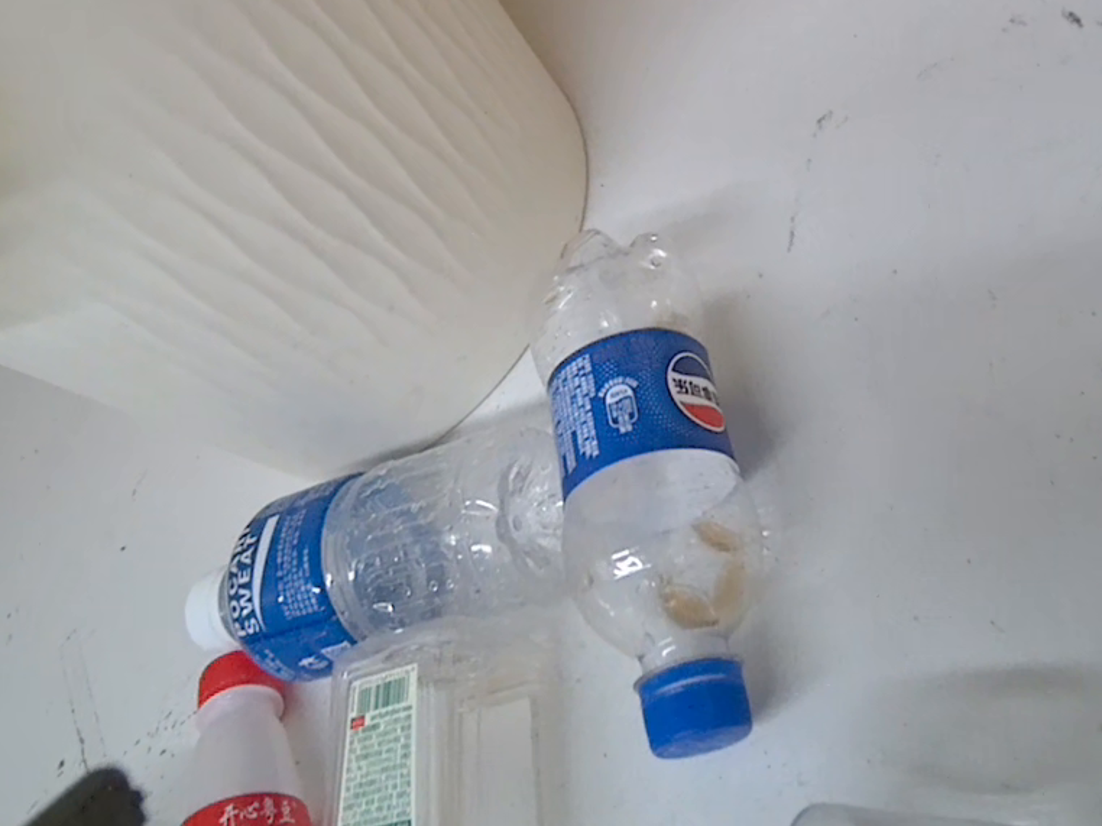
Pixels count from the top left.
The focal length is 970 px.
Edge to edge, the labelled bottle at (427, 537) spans 52 mm.
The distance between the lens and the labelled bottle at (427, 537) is 313 mm.
